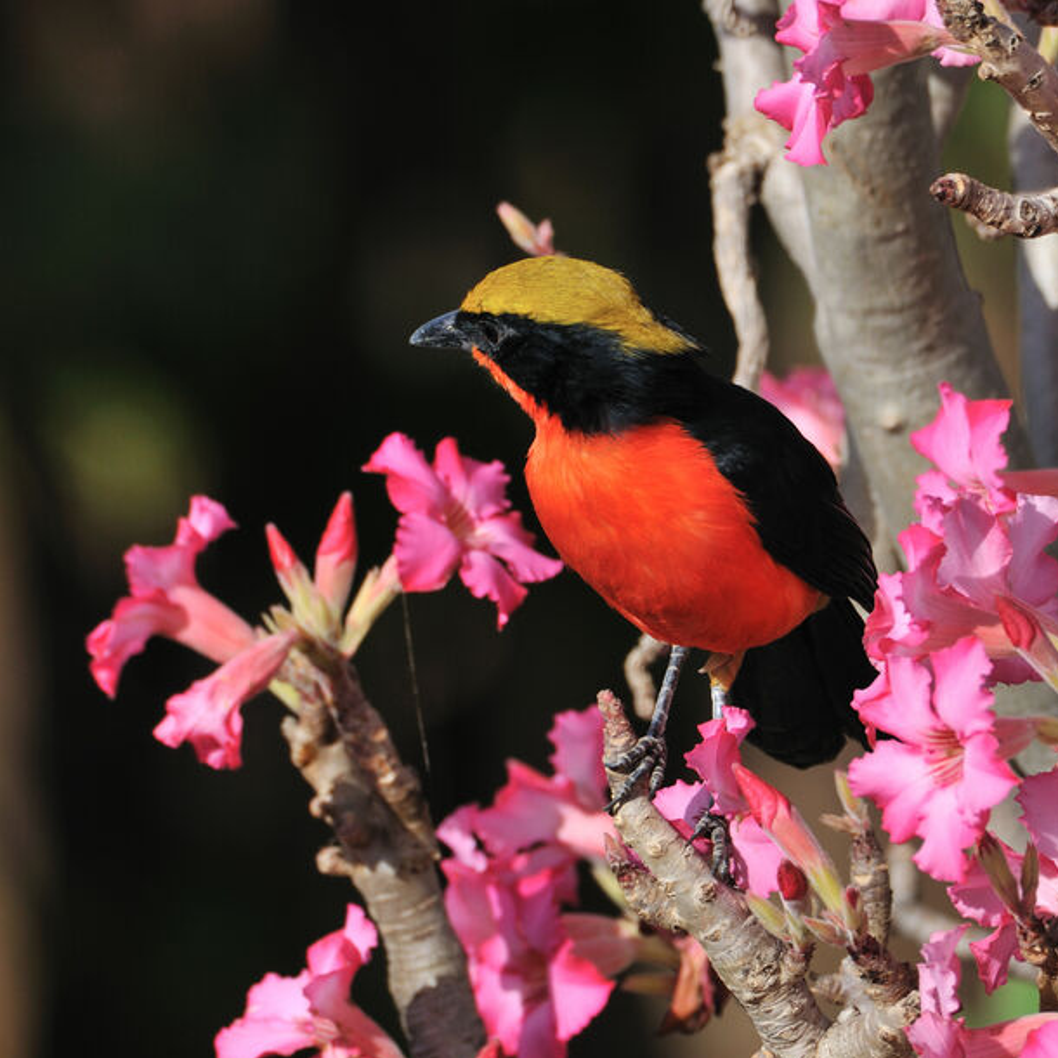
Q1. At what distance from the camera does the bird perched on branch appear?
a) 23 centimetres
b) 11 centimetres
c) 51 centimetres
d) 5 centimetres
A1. c

